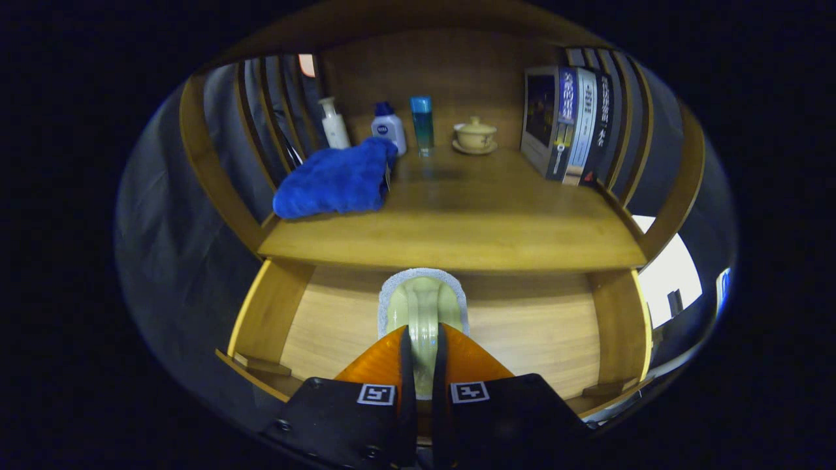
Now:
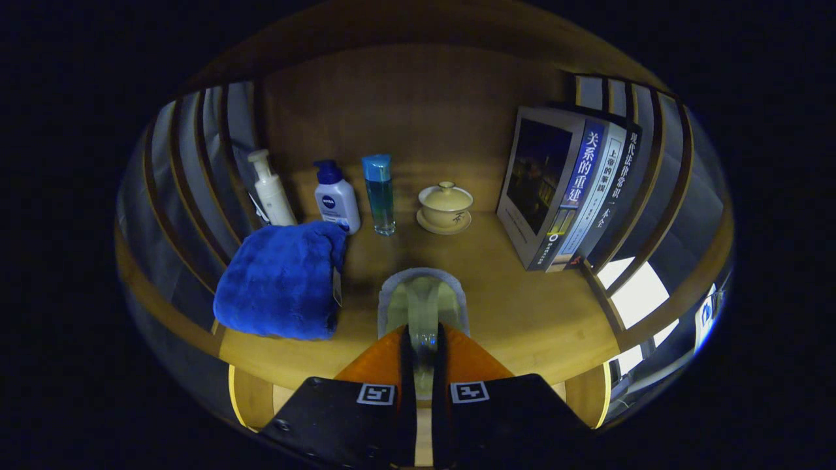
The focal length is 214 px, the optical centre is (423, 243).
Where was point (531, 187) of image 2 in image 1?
[540, 118]
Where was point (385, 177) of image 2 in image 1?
[427, 109]
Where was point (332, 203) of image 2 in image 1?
[385, 131]
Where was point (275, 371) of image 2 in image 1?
[316, 246]
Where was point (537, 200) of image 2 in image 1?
[544, 124]
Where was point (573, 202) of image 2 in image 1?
[568, 119]
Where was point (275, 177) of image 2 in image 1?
[339, 116]
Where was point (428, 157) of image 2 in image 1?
[460, 103]
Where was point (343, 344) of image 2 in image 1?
[387, 216]
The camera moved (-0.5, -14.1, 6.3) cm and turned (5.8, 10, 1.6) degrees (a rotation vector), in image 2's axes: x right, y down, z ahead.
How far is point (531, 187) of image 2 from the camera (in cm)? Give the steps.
Same point in image 1: (540, 118)
Lens distortion: too large to triangulate
Depth by eye ~ 27.1 cm
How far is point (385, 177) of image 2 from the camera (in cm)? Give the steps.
Same point in image 1: (427, 109)
Lens distortion: too large to triangulate
Depth by eye ~ 27.6 cm
